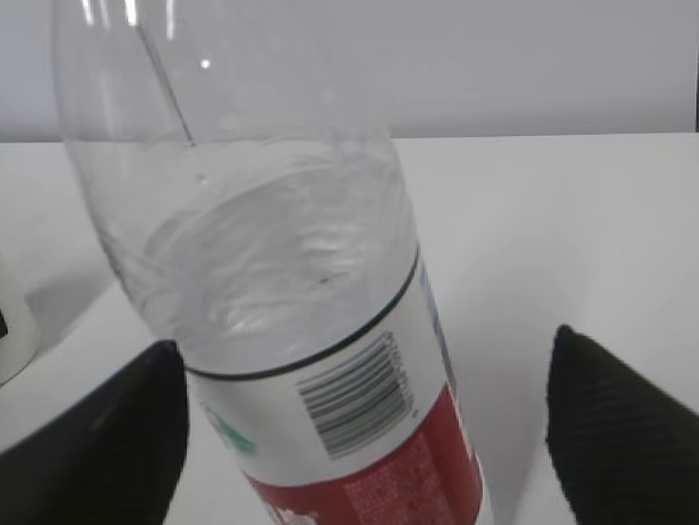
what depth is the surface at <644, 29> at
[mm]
354
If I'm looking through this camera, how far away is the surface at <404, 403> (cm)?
13.8
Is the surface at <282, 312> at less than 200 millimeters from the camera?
Yep.
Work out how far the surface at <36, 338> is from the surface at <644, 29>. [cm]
39.7
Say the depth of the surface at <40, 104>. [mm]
651
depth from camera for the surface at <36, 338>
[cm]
37.7
